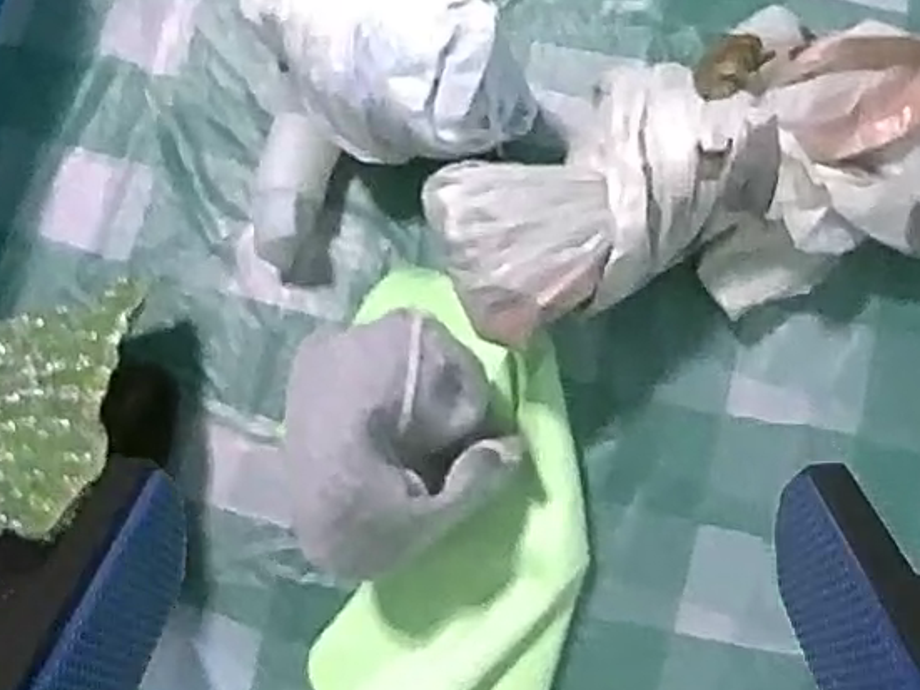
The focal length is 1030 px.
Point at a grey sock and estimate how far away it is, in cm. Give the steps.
Pixel: (398, 438)
Edges: (319, 333), (437, 537)
Size in pixels = √((437 - 319)² + (537 - 333)²) = 236 px
Physical size ≈ 5.3 cm
Depth = focal length · physical size / size in pixels = 1030 · 5.3 / 236 = 23.1 cm
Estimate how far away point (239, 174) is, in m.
0.293
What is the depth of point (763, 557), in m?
0.245
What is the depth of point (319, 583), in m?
0.261
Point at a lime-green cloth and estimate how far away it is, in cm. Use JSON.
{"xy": [434, 672], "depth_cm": 23.8}
